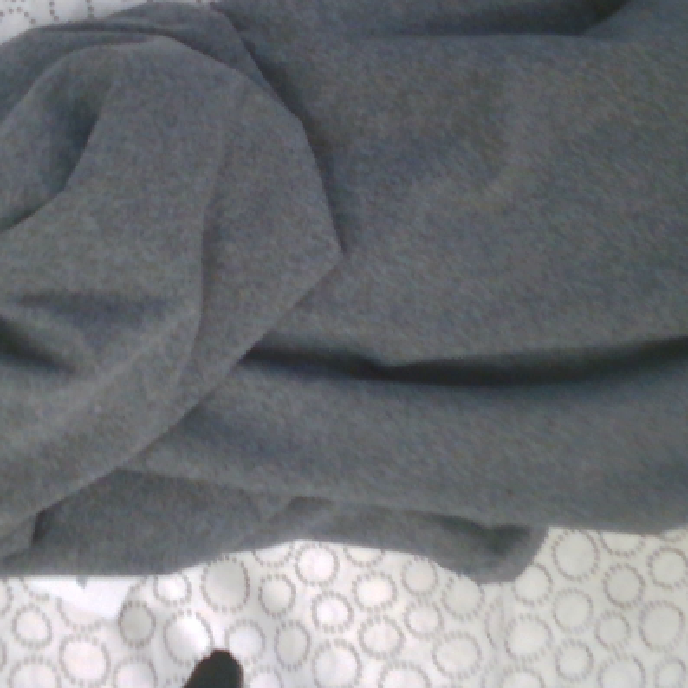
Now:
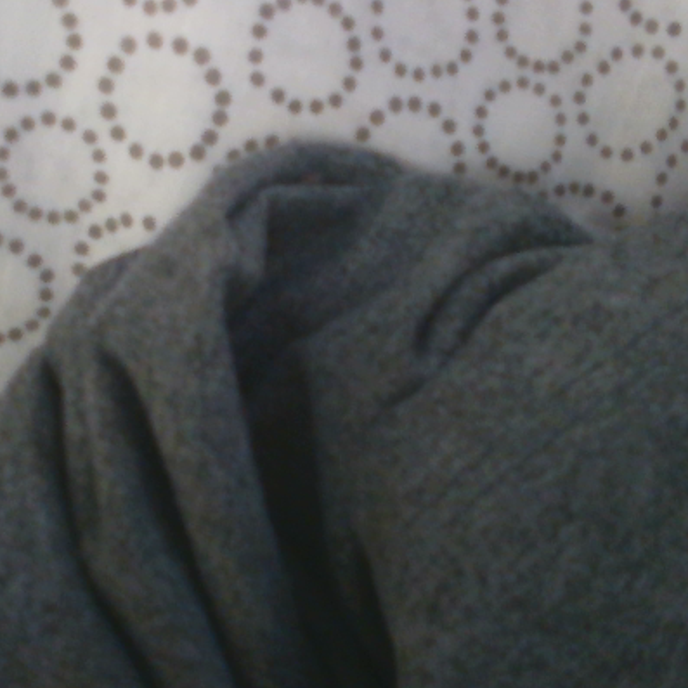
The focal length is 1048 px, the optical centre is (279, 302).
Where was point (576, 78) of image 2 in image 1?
out of view
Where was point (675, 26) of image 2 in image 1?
out of view
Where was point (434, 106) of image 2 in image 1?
out of view
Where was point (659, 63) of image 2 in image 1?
[18, 13]
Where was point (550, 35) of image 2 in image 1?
out of view
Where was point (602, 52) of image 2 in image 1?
out of view
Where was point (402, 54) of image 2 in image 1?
out of view
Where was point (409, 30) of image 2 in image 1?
out of view
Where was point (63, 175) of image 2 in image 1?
out of view
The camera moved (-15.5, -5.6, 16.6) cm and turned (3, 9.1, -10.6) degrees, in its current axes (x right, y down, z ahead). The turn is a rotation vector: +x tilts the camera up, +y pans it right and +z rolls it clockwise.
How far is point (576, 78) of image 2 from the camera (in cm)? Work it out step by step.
In image 1: out of view, so can't triangulate
Estimated depth ≈ 13.0 cm
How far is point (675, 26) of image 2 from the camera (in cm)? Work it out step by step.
In image 1: out of view, so can't triangulate
Estimated depth ≈ 13.1 cm
